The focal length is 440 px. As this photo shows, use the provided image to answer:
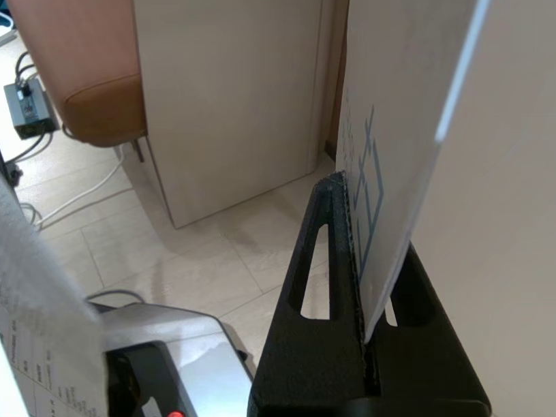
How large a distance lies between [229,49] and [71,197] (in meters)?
0.645

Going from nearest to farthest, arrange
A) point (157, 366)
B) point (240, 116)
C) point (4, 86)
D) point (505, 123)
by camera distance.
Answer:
1. point (505, 123)
2. point (157, 366)
3. point (240, 116)
4. point (4, 86)

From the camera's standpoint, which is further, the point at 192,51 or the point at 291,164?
the point at 291,164

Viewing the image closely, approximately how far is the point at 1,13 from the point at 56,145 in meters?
0.715

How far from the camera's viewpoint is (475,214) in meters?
0.573

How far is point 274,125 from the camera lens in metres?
1.059

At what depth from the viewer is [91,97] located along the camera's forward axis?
804 mm

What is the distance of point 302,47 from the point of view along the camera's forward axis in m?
0.937

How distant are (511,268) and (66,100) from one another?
775 mm

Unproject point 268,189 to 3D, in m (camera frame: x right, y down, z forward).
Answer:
(-0.025, -0.053, 1.204)

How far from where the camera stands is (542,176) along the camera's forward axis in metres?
0.468

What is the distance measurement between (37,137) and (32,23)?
1.670 feet

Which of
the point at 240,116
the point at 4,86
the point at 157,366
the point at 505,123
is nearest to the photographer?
the point at 505,123

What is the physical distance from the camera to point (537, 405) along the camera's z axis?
27.24 inches

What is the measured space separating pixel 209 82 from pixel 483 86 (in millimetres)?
560

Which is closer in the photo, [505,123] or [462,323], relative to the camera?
[505,123]

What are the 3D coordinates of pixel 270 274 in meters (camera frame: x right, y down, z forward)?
(-0.017, 0.153, 1.033)

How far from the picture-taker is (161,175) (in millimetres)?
987

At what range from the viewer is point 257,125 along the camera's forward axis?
102.7cm

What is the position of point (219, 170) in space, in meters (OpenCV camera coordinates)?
(-0.141, -0.092, 1.064)

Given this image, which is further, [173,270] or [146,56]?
[173,270]

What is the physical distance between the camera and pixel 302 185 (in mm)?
1203

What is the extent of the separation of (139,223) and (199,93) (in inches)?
16.73
